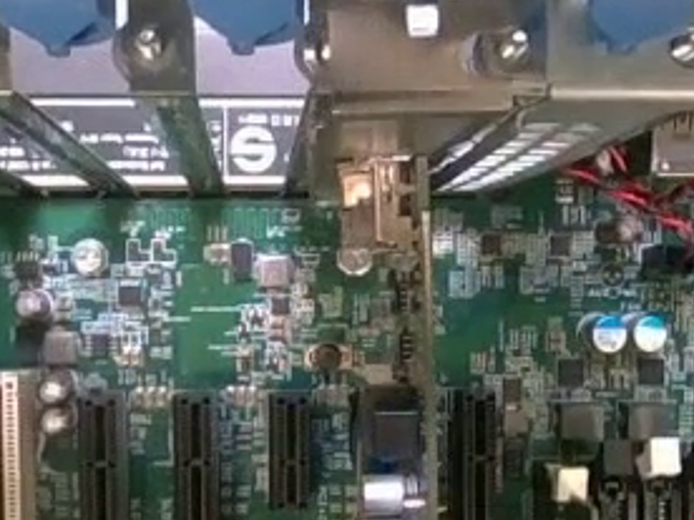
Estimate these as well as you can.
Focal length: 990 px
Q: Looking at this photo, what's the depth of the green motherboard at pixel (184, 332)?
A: Approximately 21.8 cm.
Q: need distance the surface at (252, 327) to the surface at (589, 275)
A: Approximately 7.7 cm.
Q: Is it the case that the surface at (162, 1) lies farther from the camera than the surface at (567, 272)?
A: No.
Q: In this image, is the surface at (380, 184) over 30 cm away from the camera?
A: No.
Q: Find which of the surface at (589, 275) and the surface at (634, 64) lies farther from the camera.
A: The surface at (589, 275).
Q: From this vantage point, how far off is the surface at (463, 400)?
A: Approximately 21.8 cm.
